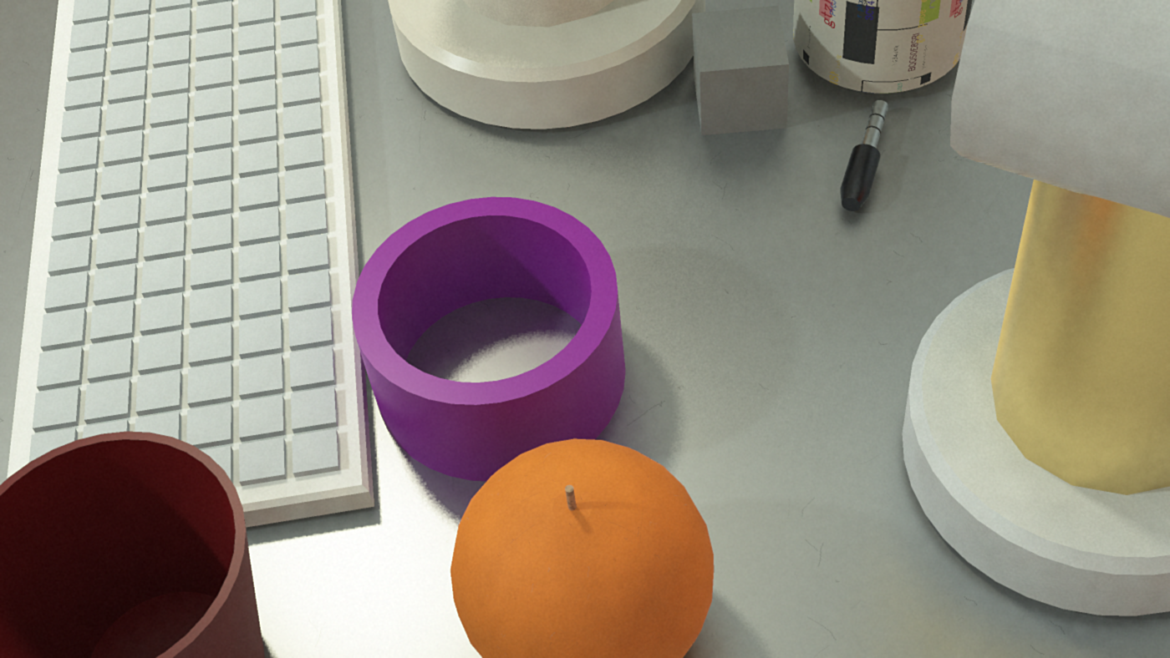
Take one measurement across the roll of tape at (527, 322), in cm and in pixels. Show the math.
Actual span: about 9.2 cm
Edges: (367, 376), (618, 292)
Span in pixels = sqrt((618 - 367)^2 + (376 - 292)^2) = 265 px
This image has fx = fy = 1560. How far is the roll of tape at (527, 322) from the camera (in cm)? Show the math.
Distance = focal length * actual span / span in pixels = 1560 * 9.2 / 265 = 54.2 cm
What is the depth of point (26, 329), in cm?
60.1
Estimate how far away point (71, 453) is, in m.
0.485
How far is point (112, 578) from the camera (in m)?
0.522
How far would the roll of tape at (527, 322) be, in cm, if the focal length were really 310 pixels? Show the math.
Distance = focal length * actual span / span in pixels = 310 * 9.2 / 265 = 10.8 cm
